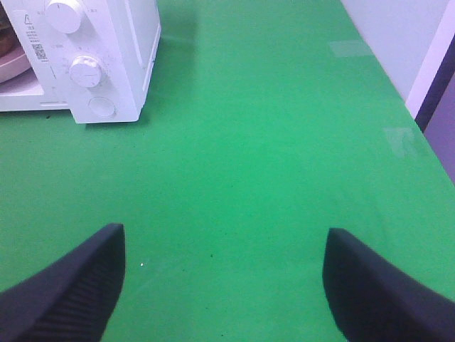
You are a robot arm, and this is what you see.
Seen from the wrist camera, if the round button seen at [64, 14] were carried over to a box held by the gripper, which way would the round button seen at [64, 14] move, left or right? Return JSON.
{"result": "right"}
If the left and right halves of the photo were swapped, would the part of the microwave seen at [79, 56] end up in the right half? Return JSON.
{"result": "yes"}
